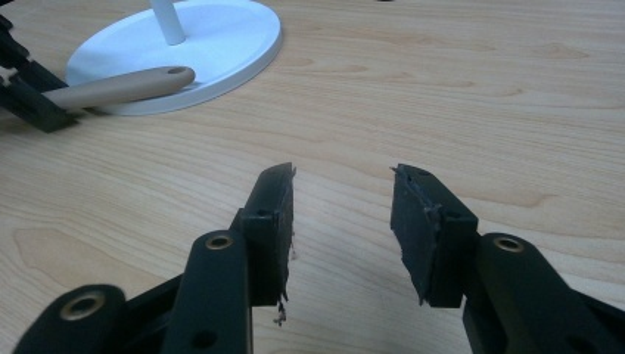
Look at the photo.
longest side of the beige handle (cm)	11
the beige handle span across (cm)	2
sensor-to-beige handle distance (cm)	24
